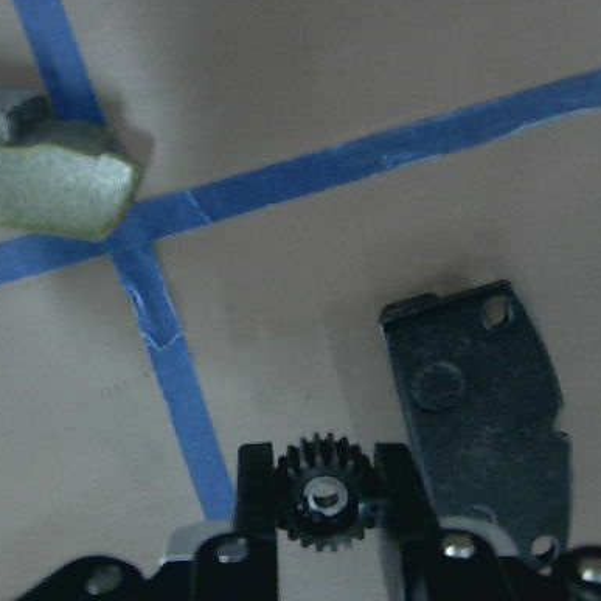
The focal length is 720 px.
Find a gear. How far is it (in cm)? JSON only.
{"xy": [326, 477], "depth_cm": 14.6}
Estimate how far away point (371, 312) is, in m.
0.185
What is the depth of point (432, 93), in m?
0.170
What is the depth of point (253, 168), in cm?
17.1
